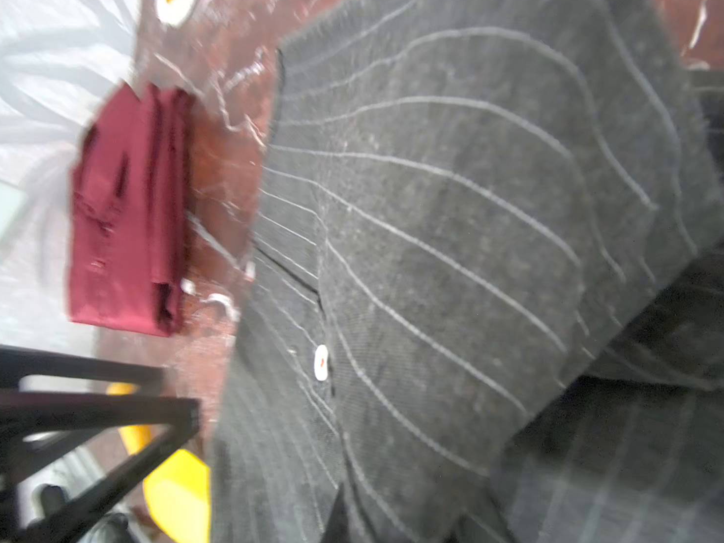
- distance, fingertips to the cloth at pixel [128, 177] (centimeters): 38.7
